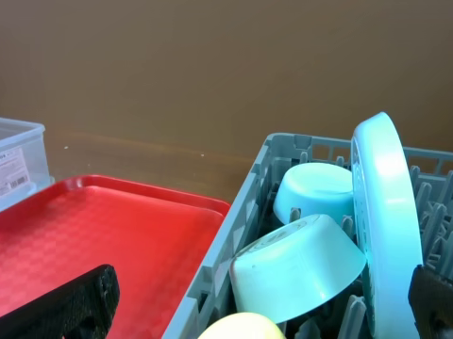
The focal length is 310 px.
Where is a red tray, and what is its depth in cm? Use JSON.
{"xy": [100, 220], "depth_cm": 41.7}
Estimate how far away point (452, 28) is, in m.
0.483
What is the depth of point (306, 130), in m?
0.605
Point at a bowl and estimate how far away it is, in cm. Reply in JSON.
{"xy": [301, 264], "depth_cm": 21.1}
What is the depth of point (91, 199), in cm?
46.3
